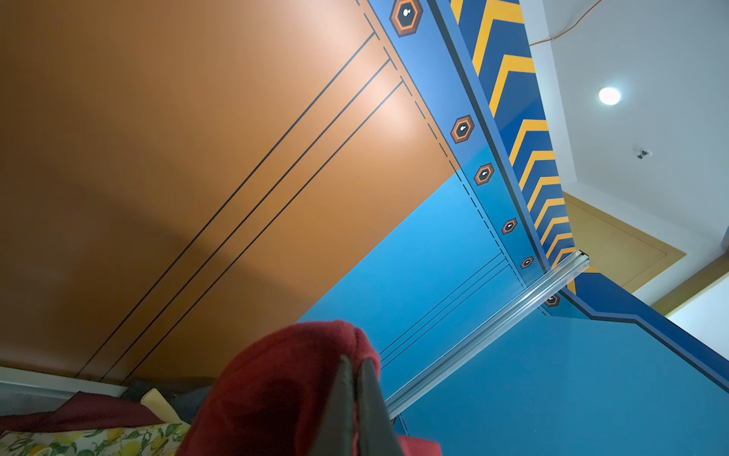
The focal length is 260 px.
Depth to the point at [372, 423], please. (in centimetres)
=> 6.3
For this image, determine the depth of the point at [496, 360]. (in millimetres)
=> 816
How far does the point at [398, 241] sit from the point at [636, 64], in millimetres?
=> 1793
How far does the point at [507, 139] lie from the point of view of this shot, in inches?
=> 19.4
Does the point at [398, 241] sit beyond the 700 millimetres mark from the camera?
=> No
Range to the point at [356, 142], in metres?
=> 0.408
